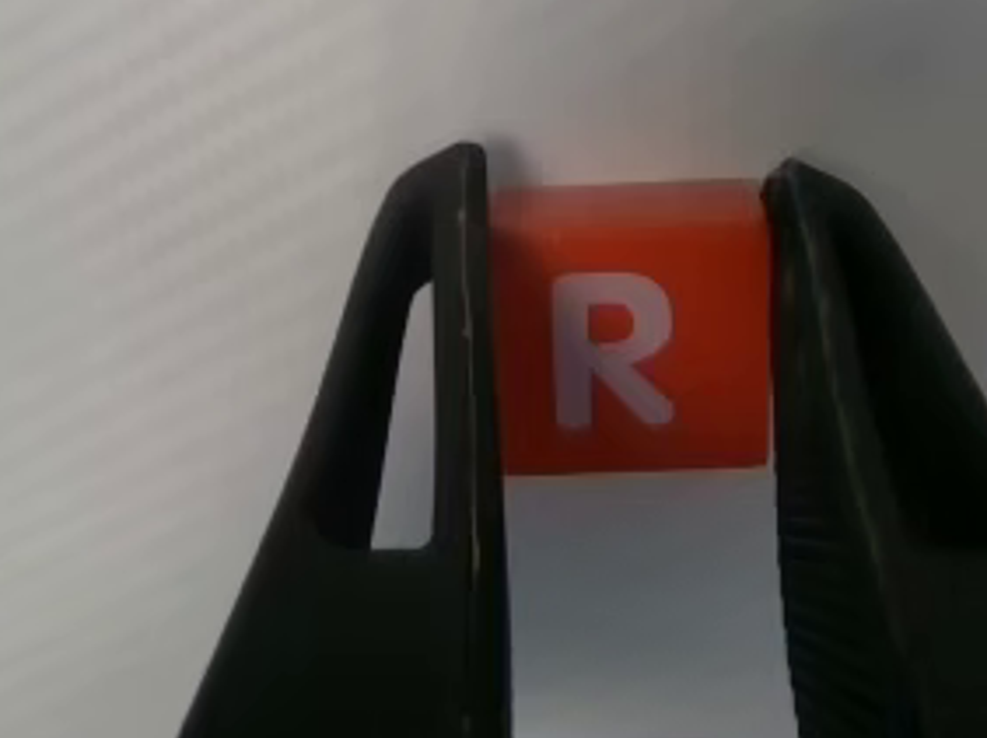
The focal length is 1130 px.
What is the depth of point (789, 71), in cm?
12.5
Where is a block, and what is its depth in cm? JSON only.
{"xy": [631, 260], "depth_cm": 11.8}
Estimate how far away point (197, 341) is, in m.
0.136
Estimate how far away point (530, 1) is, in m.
0.123
